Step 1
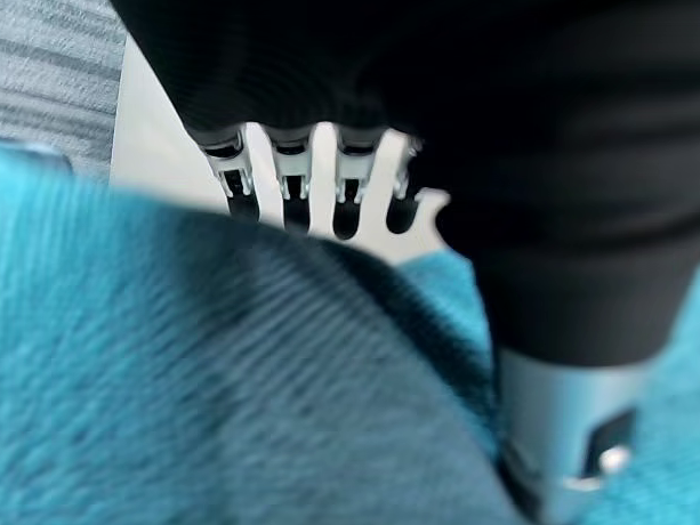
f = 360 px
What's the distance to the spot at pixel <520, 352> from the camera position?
0.06 m.
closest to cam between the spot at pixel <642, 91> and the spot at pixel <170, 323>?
The spot at pixel <642, 91>.
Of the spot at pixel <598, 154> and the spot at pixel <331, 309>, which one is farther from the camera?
The spot at pixel <331, 309>.
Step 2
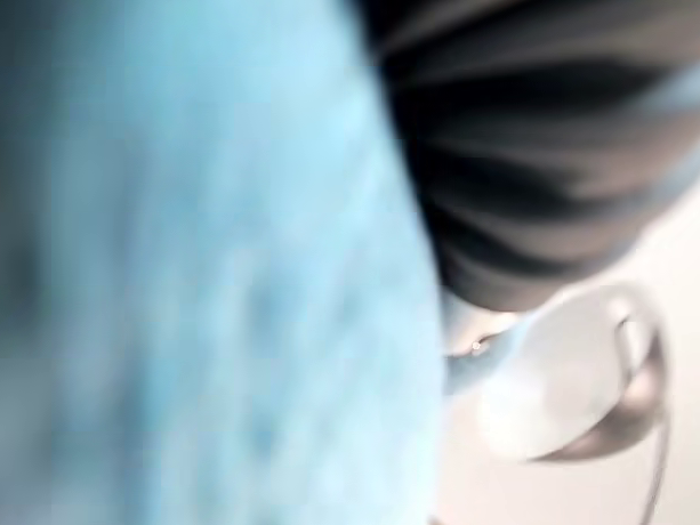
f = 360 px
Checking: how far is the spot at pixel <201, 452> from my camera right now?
0.07 m.
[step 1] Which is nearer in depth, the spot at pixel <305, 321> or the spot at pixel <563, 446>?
The spot at pixel <563, 446>.
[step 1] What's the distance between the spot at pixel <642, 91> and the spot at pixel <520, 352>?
0.04 m.
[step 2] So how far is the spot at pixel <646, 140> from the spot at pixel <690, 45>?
0.02 m.
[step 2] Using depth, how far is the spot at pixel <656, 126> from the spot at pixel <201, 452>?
0.12 m.
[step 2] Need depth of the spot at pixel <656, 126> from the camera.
0.09 m.
